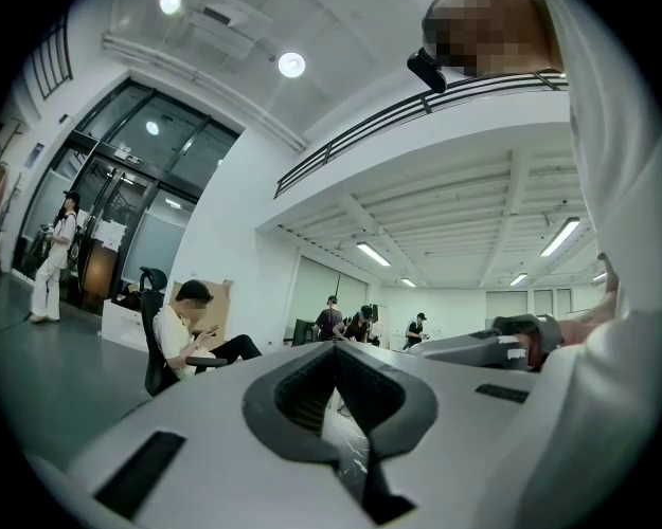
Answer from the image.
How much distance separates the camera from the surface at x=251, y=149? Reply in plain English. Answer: The camera is 2.96 meters from the surface at x=251, y=149.
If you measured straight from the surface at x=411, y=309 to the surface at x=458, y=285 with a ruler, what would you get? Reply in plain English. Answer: My estimate is 1.95 meters.
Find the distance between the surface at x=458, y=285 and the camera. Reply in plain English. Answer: I'd estimate 4.71 meters.
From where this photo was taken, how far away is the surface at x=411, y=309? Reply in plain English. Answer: I'd say 5.69 meters.
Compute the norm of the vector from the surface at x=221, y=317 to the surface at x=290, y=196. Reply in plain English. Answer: About 2.38 meters apart.
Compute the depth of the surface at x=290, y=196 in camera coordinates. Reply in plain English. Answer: It's 2.26 meters away.
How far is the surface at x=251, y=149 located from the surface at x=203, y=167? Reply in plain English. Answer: Just about 1.12 meters.
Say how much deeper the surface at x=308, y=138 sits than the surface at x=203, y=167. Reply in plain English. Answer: It's 0.94 meters farther away.
